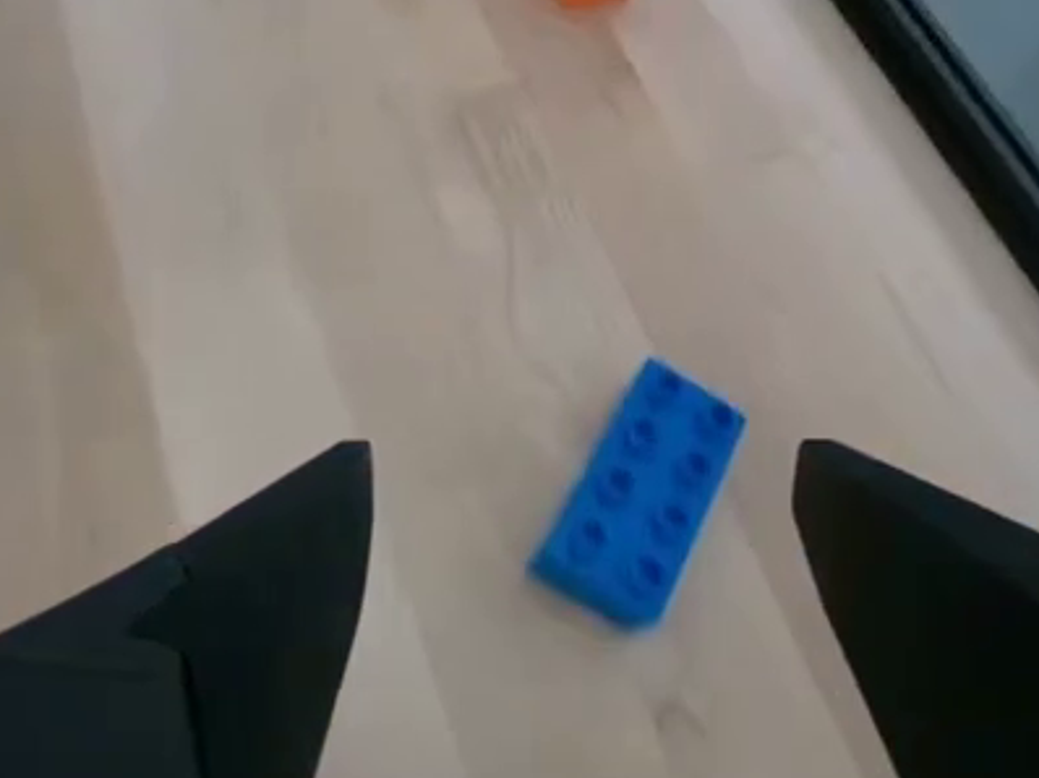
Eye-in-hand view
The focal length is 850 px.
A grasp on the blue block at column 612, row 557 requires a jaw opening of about 0.030 meters.
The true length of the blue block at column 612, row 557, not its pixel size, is 0.064 meters.
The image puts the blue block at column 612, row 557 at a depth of 0.201 meters.
